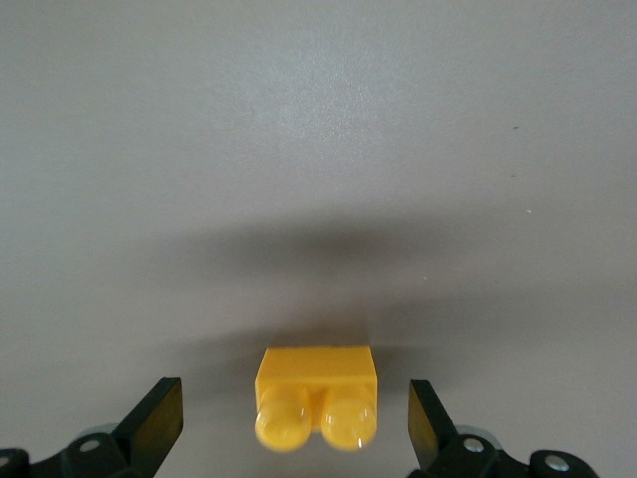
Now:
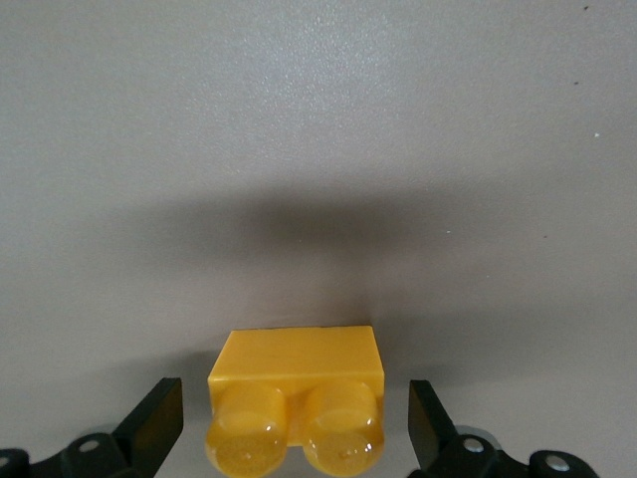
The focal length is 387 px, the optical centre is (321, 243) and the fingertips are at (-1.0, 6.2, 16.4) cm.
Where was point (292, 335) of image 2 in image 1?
[311, 352]
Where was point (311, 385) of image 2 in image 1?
[326, 387]
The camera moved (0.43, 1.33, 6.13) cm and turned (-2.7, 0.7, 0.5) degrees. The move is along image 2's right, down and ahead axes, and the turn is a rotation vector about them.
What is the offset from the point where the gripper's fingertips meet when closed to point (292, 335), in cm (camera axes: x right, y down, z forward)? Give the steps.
Same point in image 1: (311, 352)
Lens distortion: small
Corrected for the turn = (311, 352) rotated by (2.7, -0.7, -0.5) degrees = (307, 333)
Parallax in x = 307 − 292 = 15 px
Pixels from centre = 307 − 321 = -14 px
Depth = (focal length × move right − pixels from centre × move ahead) / parallax = (387 × 0.43 − (-14) × 6.13) / 15 = (166.41 − (-85.82)) / 15 = 252.23 / 15 = 16.8 cm
Right of the camera = (x − centre x) × depth / focal length = (292 − 321) × 16.8 / 387 = -1.3 cm
Down from the camera = (y − centre y) × depth / focal length = (335 − 243) × 16.8 / 387 = 4.0 cm
From the fingertips = (right, down, depth) − fingertips = (-1.3, 4.0, 16.8) − (-1.0, 6.2, 16.4) = (-0.3, -2.2, 0.4) cm
Would closing now pinch that exact spot? no
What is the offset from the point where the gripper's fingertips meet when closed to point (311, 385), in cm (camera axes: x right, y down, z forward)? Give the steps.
Same point in image 1: (326, 387)
Lens distortion: small
Corrected for the turn = (326, 387) rotated by (2.7, -0.7, -0.5) degrees = (322, 367)
Parallax in y = 367 − 385 = -18 px
Pixels from centre = 367 − 243 = 124 px
Depth = (focal length × move down − pixels from centre × move ahead) / parallax = (387 × 1.33 − 124 × 6.13) / (-18) = (514.71 − 760.12) / (-18) = -245.41 / (-18) = 13.6 cm
Right of the camera = (x − centre x) × depth / focal length = (311 − 321) × 13.6 / 387 = -0.4 cm
Down from the camera = (y − centre y) × depth / focal length = (385 − 243) × 13.6 / 387 = 5.0 cm
From the fingertips = (right, down, depth) − fingertips = (-0.4, 5.0, 13.6) − (-1.0, 6.2, 16.4) = (0.6, -1.2, -2.8) cm
Would closing now pinch that exact spot? maybe
